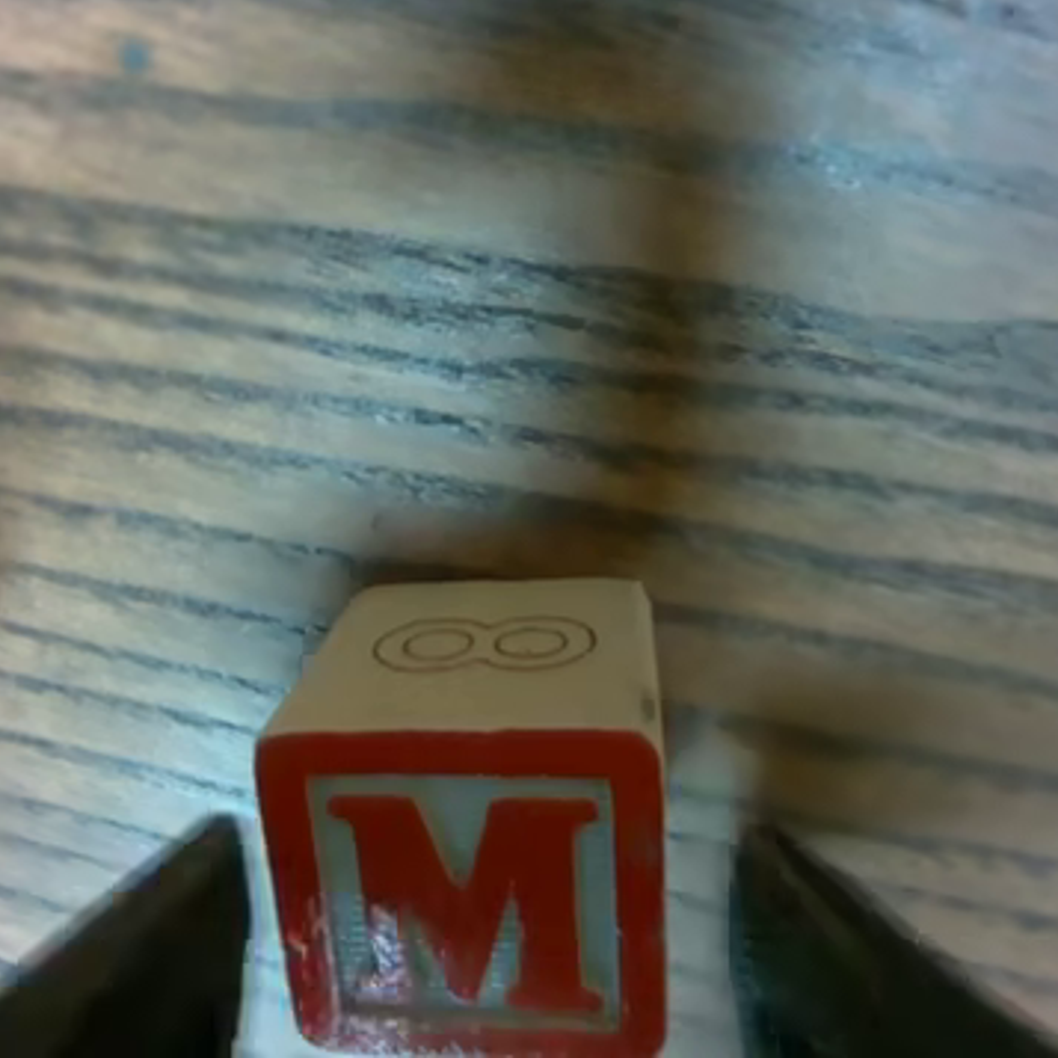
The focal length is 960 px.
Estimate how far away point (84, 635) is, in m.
0.105
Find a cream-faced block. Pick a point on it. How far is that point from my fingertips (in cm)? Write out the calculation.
Where the fingertips would meet: pixel (481, 874), depth ≈ 9.5 cm
Cream-faced block: pixel (463, 742), depth ≈ 6.7 cm
Forward = object depth - fingertip depth = 6.7 - 9.5 = -2.8 cm
Right of the fingertips ≈ -0.1 cm
Down from the fingertips ≈ -1.9 cm
Straight-line distance = sqrt(forward^2 + right^2 + down^2) = sqrt((-2.8)^2 + (-0.1)^2 + (-1.9)^2) = 3.4 cm
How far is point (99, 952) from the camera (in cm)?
6.5
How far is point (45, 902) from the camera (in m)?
0.117
